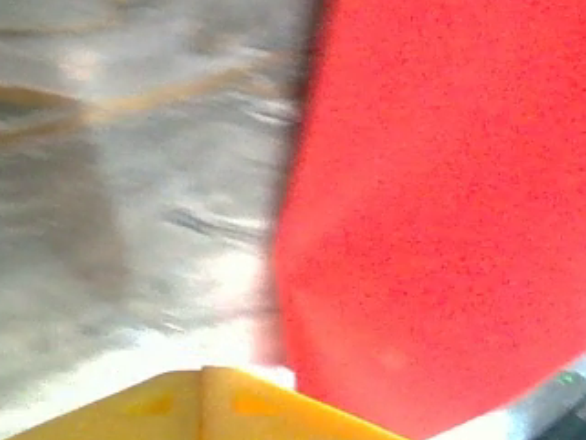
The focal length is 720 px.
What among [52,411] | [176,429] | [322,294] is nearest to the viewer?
[176,429]

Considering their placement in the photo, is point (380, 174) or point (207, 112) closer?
point (207, 112)

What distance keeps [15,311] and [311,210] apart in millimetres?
45

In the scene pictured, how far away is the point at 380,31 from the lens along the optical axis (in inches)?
3.65

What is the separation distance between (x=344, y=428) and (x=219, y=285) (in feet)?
0.116

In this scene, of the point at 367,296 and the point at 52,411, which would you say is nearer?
the point at 52,411

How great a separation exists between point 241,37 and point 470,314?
0.093 meters

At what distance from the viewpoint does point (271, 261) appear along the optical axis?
0.112 metres

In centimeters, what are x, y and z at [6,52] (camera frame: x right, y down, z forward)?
(-2.5, -1.4, 5.8)

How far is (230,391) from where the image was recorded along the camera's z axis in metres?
0.084

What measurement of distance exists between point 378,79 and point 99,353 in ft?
0.173

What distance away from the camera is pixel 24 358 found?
0.283 ft

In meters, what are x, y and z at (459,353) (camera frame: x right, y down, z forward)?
(0.033, 0.027, 0.157)

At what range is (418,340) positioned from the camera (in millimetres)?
145

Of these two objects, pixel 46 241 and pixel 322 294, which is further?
pixel 322 294

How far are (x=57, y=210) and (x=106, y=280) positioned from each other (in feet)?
0.051

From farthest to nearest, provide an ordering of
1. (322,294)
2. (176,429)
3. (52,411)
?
(322,294) → (52,411) → (176,429)

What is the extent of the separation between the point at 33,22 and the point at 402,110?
6.1 centimetres

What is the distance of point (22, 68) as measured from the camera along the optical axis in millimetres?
61

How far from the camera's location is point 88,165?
0.073 metres

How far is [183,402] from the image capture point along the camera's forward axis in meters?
0.081

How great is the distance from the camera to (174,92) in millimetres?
75

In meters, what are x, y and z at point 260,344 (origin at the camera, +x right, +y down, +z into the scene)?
(-0.006, 0.021, 0.127)
